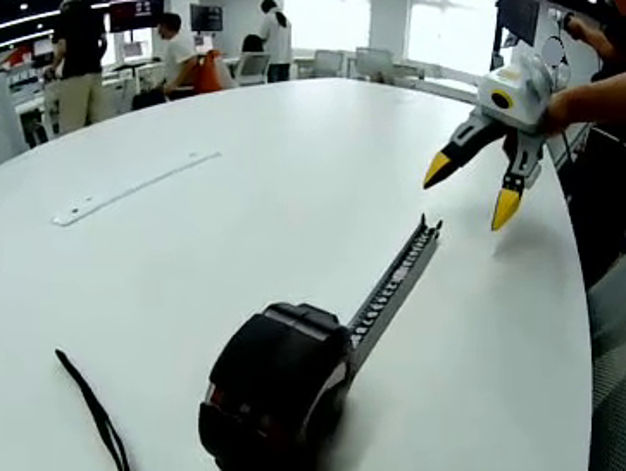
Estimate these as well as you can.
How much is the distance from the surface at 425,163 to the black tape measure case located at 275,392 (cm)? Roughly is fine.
59 centimeters

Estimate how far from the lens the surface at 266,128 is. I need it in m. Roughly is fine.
0.77 meters

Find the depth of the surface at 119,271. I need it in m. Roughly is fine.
0.32 meters

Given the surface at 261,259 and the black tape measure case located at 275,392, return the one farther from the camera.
the surface at 261,259

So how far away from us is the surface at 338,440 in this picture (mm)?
187 millimeters

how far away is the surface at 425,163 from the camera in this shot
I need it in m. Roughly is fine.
0.64 meters

